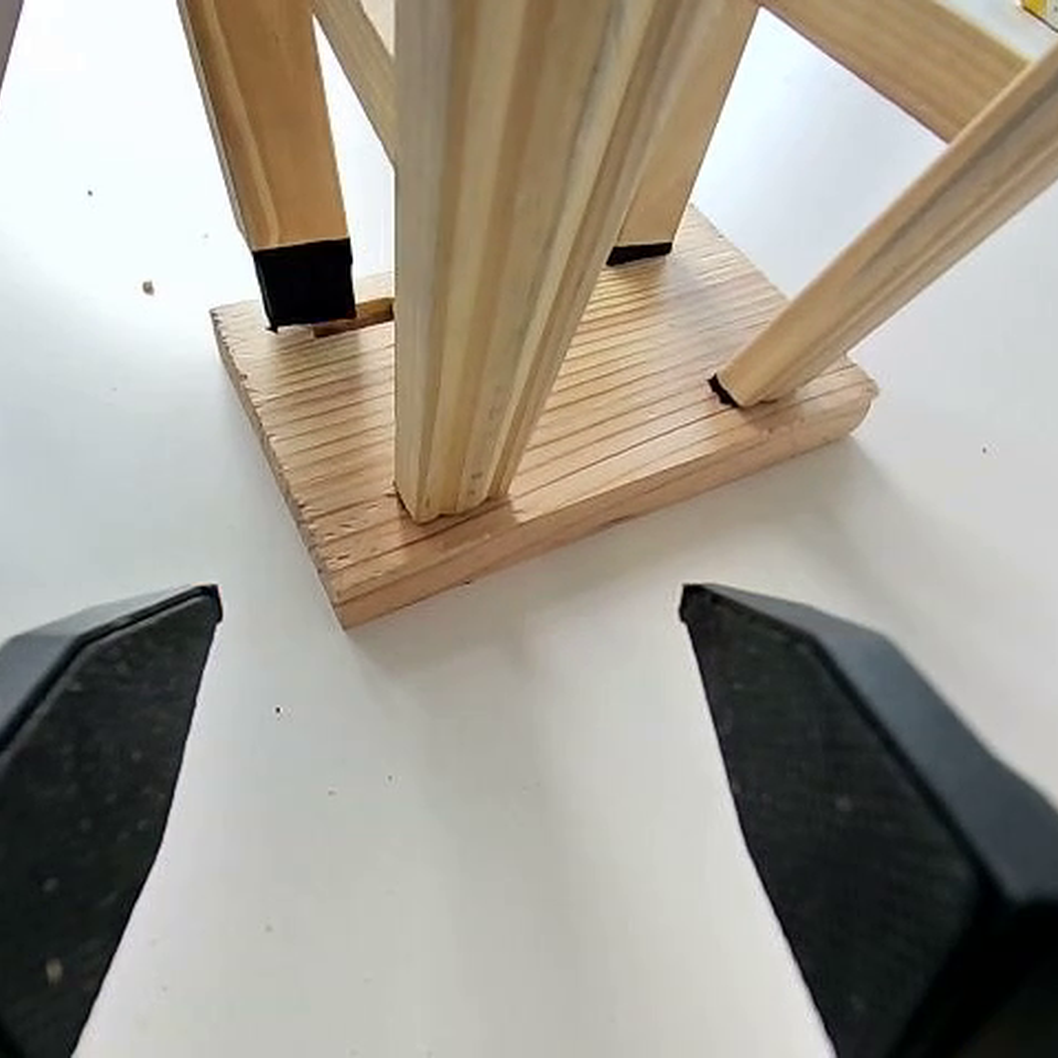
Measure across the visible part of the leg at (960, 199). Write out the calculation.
True span ≈ 2.2 cm
Edge pixels: (932, 167), (989, 232)
Apparent span = sqrt((989 - 932)^2 + (232 - 167)^2) = 86 px
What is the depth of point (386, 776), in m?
0.18
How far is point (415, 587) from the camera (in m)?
0.20
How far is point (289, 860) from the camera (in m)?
0.17
